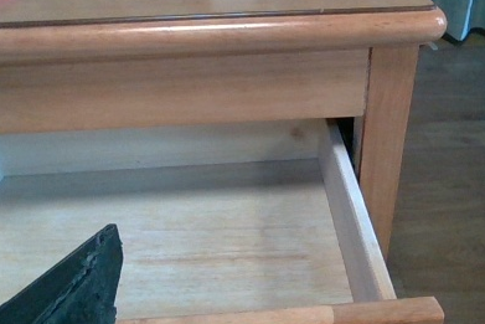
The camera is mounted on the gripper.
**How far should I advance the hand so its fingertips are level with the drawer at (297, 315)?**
That'd be 0.089 meters.

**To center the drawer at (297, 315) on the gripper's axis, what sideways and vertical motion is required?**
You'd move 0.003 meters right and 0.134 meters down.

